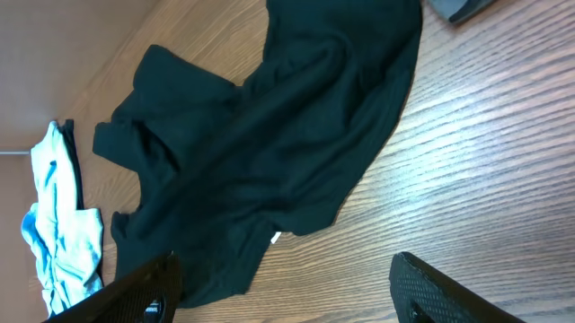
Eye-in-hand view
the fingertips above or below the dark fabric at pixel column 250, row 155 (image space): Below.
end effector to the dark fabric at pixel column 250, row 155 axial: 25.5 centimeters.
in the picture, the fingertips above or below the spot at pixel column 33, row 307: Above.
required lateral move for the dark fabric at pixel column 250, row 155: Left.
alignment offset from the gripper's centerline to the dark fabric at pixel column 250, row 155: Left by 4.4 centimeters / down by 7.2 centimeters.
